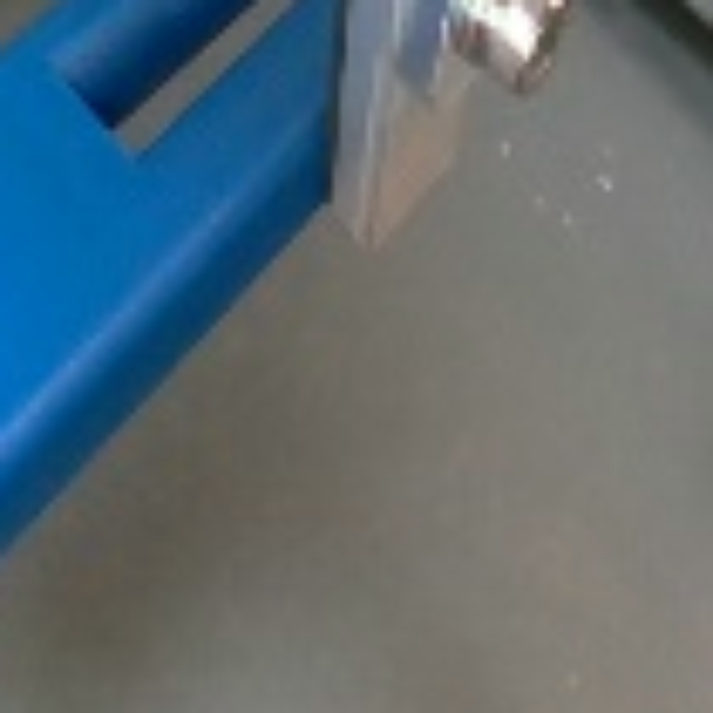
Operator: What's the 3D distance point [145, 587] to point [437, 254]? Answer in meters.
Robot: about 0.088 meters
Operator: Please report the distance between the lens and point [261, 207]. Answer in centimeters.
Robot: about 12.6 centimeters
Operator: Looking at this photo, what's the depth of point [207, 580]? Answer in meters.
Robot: about 0.209 meters
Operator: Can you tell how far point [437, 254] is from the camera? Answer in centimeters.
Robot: about 24.6 centimeters
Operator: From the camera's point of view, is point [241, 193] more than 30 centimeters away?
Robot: no
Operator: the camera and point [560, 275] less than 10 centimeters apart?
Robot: no
